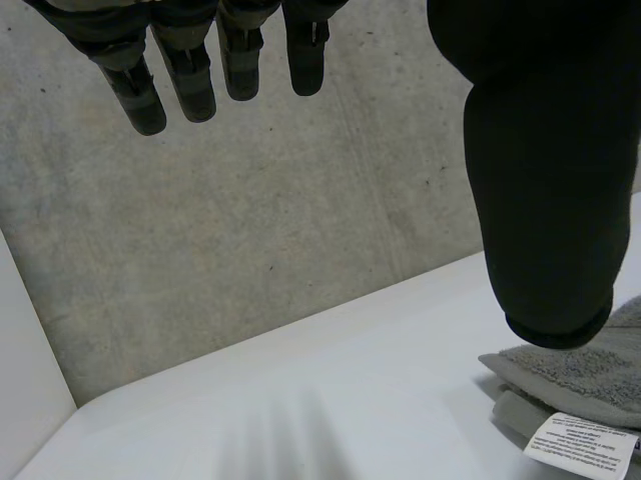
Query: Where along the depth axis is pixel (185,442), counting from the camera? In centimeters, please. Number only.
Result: 37.4
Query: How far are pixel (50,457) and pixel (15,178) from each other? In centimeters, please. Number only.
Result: 39.6
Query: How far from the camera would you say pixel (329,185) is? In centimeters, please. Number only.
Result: 66.7
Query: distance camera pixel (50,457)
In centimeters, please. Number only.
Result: 45.2
